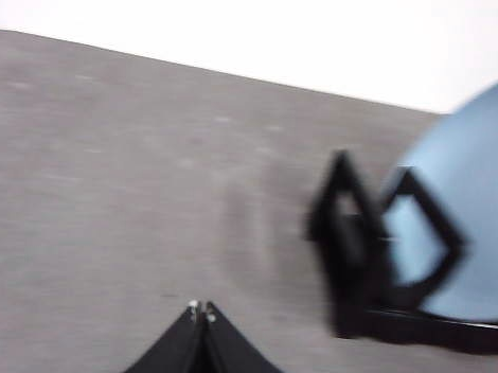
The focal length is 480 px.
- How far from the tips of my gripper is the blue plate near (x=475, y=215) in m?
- 0.297 m
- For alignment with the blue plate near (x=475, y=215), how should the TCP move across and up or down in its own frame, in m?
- 0.199 m to the right and 0.048 m down
